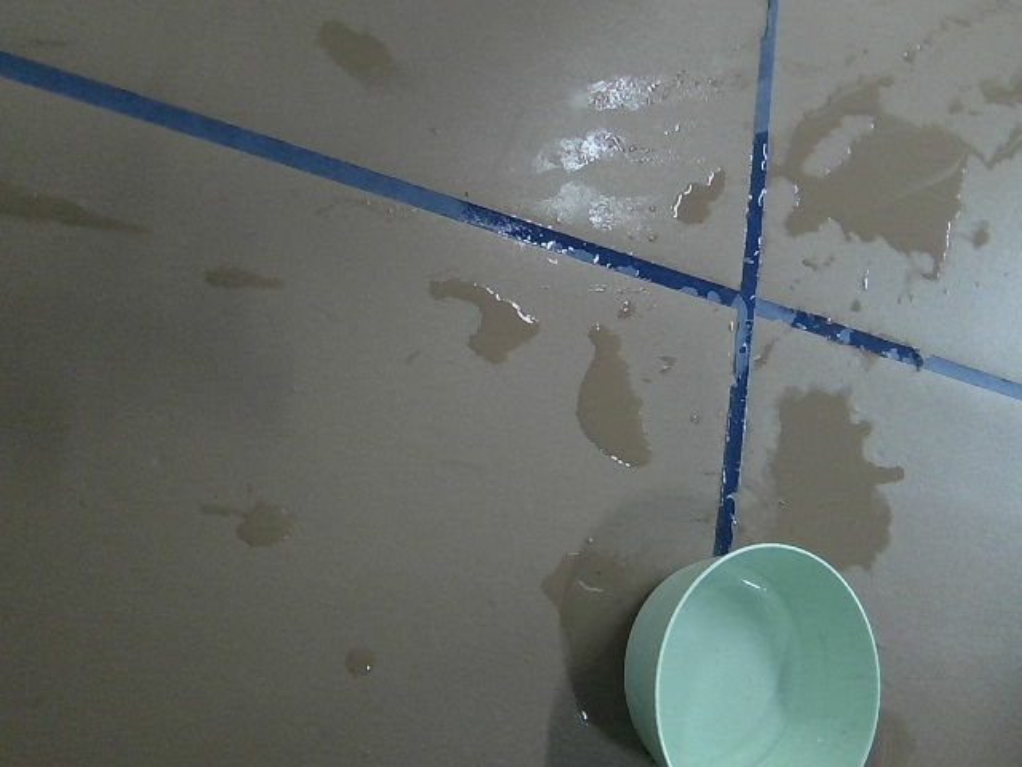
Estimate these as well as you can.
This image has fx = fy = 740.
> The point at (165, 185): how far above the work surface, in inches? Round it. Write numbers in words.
zero inches
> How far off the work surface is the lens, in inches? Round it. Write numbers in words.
twelve inches
